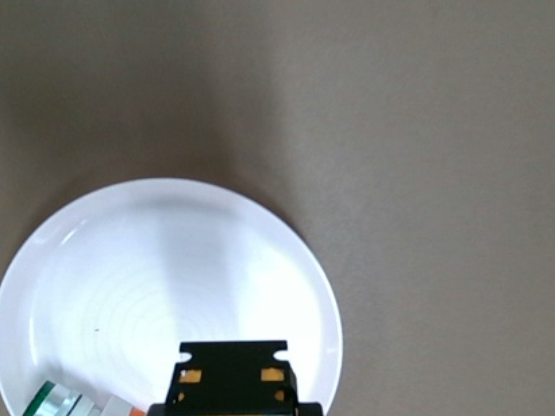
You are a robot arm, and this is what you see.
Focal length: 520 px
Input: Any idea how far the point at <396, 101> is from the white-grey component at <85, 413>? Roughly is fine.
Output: 23 centimeters
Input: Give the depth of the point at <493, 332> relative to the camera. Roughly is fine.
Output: 30 centimeters
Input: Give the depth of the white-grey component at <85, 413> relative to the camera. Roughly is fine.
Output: 27 centimeters
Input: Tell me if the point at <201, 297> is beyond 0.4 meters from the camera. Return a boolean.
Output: False
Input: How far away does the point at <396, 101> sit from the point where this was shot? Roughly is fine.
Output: 28 centimeters
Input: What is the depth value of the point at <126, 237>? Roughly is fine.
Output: 27 centimeters
